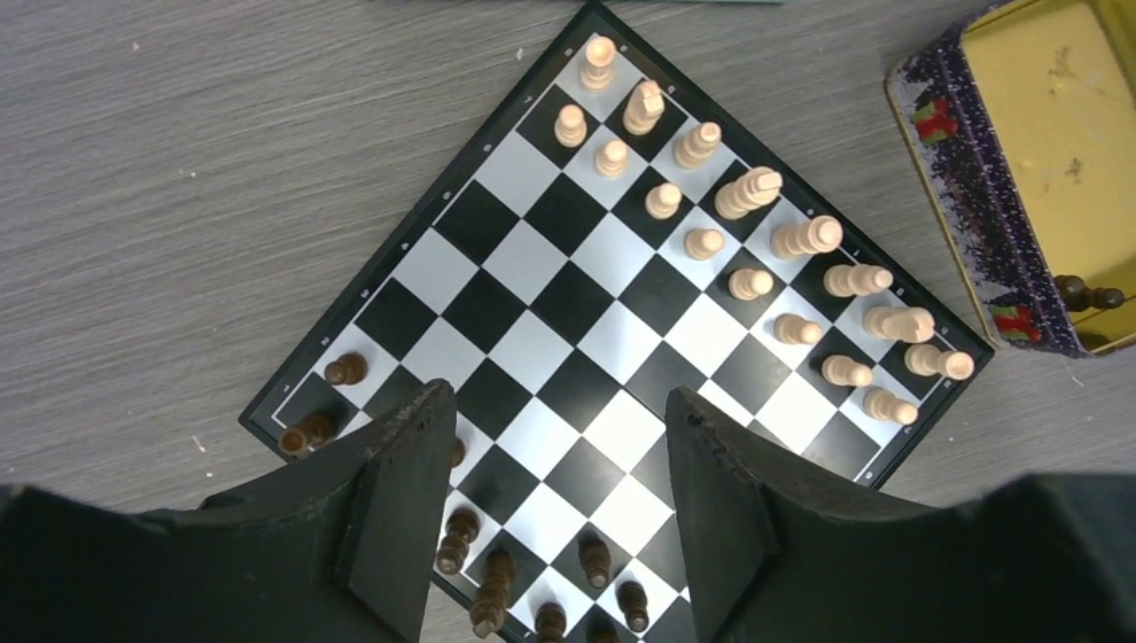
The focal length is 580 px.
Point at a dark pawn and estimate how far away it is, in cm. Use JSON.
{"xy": [462, 525], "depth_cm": 28.4}
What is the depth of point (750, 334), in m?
0.298
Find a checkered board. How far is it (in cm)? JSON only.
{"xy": [531, 295], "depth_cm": 29.5}
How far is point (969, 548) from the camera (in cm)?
4.1
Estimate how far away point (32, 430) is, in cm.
30.8
